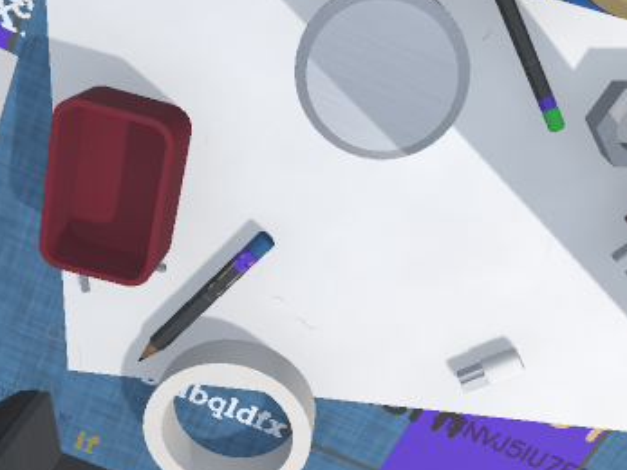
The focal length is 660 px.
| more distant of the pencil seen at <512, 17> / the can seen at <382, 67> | pencil |
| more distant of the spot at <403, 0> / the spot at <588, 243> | spot at <588, 243> |
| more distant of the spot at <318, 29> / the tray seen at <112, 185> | tray seen at <112, 185> |
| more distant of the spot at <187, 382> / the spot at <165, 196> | spot at <187, 382> |
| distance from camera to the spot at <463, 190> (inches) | 13.5 |
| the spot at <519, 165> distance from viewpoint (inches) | 13.2 |
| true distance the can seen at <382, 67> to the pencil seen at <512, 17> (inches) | 5.5 |
